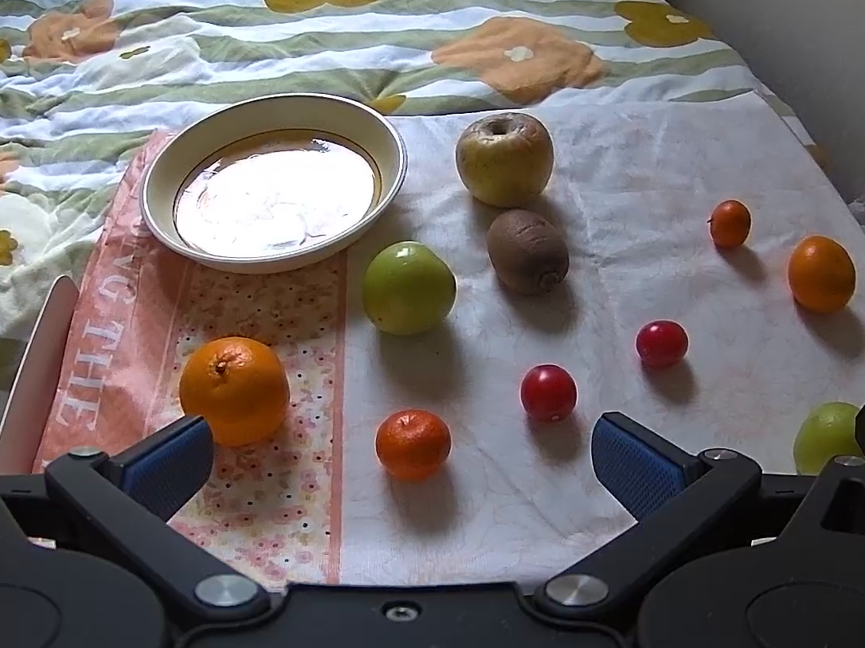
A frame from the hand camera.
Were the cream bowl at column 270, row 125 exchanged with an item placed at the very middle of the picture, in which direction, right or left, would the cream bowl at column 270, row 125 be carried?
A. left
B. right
B.
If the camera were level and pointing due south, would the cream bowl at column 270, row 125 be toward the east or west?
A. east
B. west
A.
